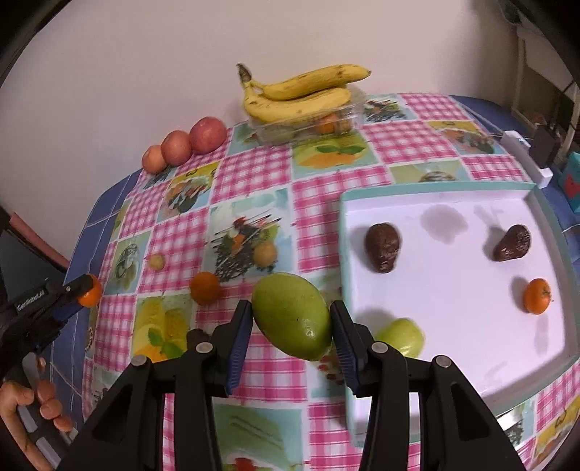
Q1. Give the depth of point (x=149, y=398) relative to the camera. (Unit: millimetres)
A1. 50

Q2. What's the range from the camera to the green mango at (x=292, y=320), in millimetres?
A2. 96

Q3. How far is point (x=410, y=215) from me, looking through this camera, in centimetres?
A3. 21.1

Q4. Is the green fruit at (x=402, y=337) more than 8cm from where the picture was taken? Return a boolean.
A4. true

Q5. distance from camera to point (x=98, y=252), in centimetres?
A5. 37.6

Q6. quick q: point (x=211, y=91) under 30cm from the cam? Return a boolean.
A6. false

